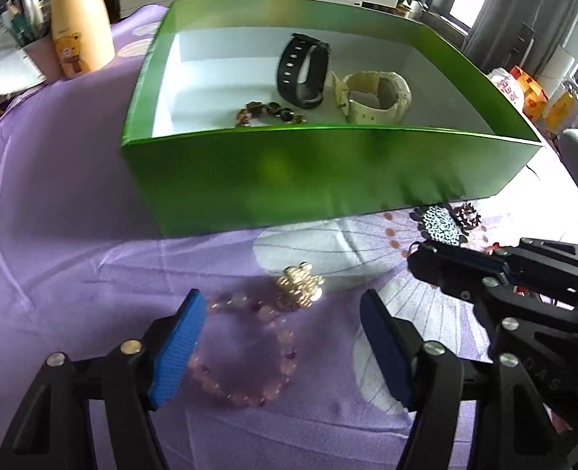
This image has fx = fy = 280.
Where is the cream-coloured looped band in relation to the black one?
The cream-coloured band is next to the black one, inside the green box.
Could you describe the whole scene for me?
A black gripper reaches over a table covered with a patterned purple and white cloth, where a gold flower-like piece and a string of pinkish beads lie. Behind them is an open green box with a pale inside, holding a black band, a cream band and some brown beads. A few other items are partly visible around the edges.
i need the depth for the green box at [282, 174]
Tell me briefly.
Roughly 11.7cm from the viewpoint.
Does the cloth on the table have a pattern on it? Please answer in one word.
Yes
